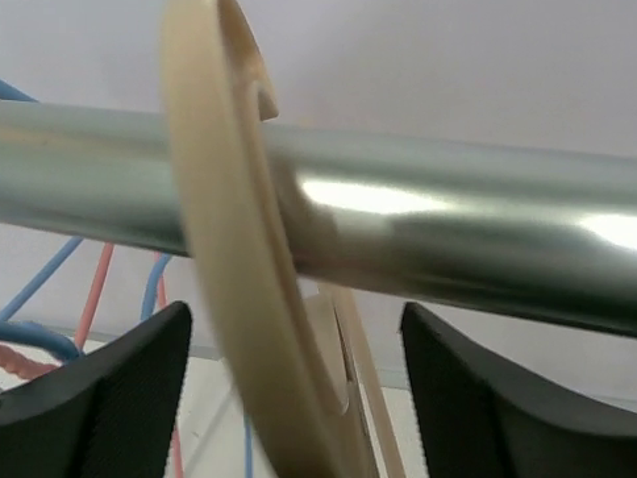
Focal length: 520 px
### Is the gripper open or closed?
The gripper is open, with a gap between its dark fingers.

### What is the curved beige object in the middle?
a plastic hanger or hook

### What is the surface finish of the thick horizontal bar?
smooth and shiny

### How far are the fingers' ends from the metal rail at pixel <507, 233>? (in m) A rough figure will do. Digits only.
0.08

